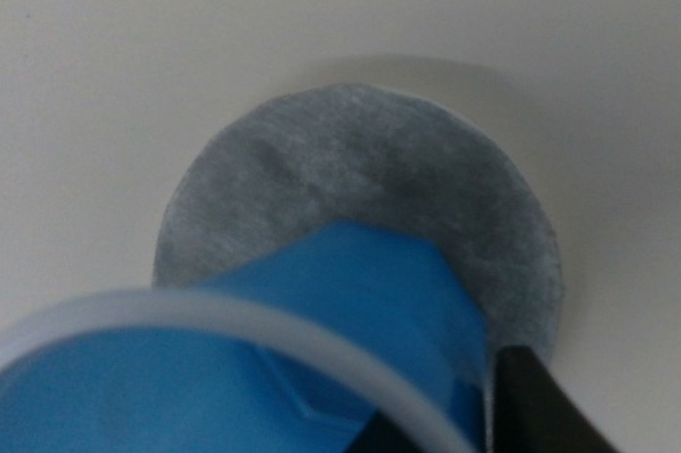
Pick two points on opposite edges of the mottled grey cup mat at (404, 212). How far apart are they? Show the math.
True size ≈ 8.5 cm
Edge pixels: (188, 171), (555, 241)
Apparent size = sqrt((555 - 188)^2 + (241 - 171)^2) = 374 px
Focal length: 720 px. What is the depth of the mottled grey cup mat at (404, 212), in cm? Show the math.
Distance from the camera = focal length * true size / apparent size = 720 * 8.5 / 374 = 16.4 cm
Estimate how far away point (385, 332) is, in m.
0.149
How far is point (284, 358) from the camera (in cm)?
15.8
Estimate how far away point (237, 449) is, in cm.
15.3
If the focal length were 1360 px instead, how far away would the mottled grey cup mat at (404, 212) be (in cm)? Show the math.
Distance from the camera = focal length * true size / apparent size = 1360 * 8.5 / 374 = 30.9 cm
